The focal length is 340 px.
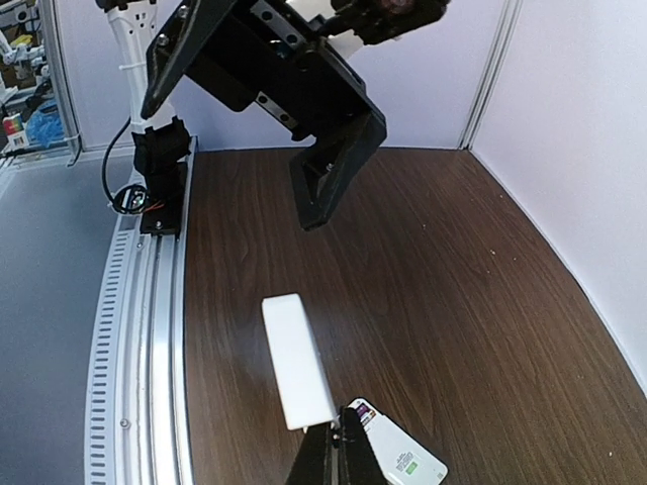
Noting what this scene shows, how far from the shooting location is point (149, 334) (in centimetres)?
38.4

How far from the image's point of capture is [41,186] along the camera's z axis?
1.769 ft

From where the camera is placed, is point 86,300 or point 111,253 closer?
point 86,300

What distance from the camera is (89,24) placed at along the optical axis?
46.1cm

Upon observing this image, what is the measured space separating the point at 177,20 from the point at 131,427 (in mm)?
384

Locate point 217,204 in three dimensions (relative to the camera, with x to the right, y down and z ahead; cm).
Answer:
(-19.1, -6.2, 57.2)

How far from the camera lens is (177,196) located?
55.3 cm

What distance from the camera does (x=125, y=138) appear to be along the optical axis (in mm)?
651

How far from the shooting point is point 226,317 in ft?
1.390

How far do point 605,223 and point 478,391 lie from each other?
0.433m

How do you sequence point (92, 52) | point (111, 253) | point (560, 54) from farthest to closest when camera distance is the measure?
point (560, 54) > point (92, 52) > point (111, 253)

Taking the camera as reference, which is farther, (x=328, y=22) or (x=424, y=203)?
(x=424, y=203)

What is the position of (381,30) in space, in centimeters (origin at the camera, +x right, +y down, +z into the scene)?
(2.6, -10.2, 14.4)

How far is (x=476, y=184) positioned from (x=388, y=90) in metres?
0.302

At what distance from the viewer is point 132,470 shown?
0.265 metres

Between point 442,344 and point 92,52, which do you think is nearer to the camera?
point 442,344

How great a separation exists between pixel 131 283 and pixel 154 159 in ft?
0.610

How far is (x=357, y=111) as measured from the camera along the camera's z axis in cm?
19.5

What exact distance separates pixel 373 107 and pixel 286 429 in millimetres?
327

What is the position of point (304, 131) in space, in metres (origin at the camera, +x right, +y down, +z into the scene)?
(-0.016, -0.073, 0.223)

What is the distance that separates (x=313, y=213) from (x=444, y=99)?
78.4 centimetres

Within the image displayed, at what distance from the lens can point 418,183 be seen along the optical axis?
703 millimetres

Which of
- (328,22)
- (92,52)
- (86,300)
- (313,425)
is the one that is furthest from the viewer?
(92,52)
